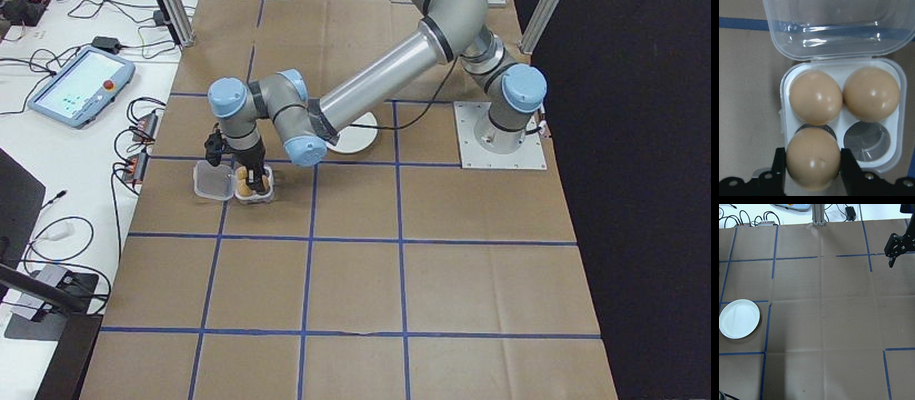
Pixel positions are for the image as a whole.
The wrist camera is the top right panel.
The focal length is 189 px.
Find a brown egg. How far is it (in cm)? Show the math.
Pixel: (813, 158)
Edge pixels: (786, 153), (840, 162)
Size in the image = √((840 − 786)² + (162 − 153)²) = 55 px
Real size ≈ 3.9 cm
Depth = focal length × real size ÷ size in the image = 189 × 3.9 ÷ 55 = 13.4 cm
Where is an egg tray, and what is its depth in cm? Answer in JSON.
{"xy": [891, 123], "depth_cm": 16.1}
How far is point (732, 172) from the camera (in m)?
0.226
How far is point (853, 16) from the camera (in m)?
0.171
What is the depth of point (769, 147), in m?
0.213
